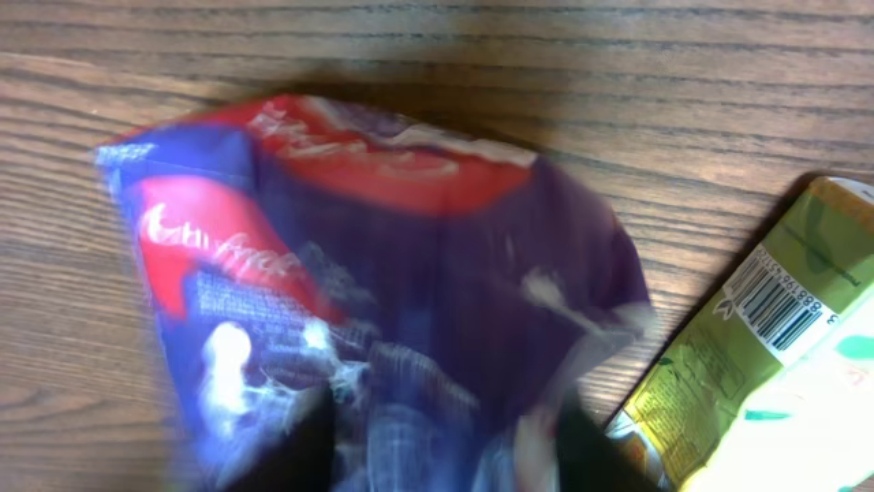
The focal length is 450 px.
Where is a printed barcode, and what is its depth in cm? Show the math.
Position in the image: (779, 308)
Edge pixels: (753, 332), (797, 283)
Size in the image = sqrt((797 - 753)^2 + (332 - 283)^2) = 66 px
Physical size: about 1.8 cm
Distance from the camera = focal length * physical size / size in the image = 450 * 1.8 / 66 = 12.3 cm
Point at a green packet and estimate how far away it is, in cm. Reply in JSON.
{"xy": [744, 417], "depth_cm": 13.3}
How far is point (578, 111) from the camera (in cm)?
13.5
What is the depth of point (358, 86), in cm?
13.8
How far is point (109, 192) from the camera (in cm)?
16.7
